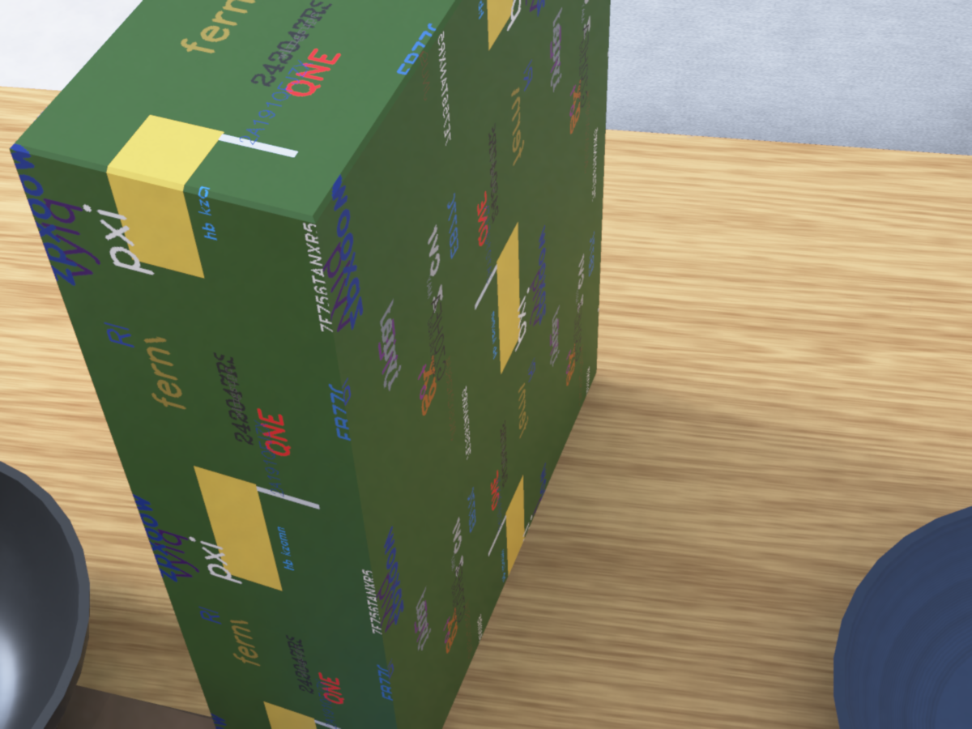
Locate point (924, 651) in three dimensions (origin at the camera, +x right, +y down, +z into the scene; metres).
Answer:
(0.127, 0.083, 0.422)

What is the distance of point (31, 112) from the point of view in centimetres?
61.6

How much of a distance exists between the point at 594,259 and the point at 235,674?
0.17 m

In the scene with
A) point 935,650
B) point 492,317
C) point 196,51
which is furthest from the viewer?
point 935,650

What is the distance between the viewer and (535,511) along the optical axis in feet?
1.53

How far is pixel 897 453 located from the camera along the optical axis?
482mm

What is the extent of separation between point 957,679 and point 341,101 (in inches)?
10.48

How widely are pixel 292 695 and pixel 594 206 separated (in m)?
0.17

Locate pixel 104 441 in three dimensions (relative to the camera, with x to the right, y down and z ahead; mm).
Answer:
(-130, 26, 496)

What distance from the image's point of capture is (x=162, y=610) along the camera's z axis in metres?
0.45

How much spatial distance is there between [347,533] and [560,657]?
0.14 m

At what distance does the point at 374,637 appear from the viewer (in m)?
0.34

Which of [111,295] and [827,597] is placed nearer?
[111,295]

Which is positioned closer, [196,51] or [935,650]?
[196,51]

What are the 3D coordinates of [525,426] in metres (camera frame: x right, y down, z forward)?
(0.011, 0.018, 0.424)

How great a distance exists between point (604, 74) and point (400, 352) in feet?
0.47

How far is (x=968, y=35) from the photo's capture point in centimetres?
169.9

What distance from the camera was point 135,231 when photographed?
26.0 cm

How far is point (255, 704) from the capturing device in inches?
15.48

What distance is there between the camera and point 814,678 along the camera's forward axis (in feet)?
1.41

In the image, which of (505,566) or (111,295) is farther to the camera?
(505,566)

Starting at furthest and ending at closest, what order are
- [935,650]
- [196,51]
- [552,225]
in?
[935,650] > [552,225] > [196,51]

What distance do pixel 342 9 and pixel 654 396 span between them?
0.822ft
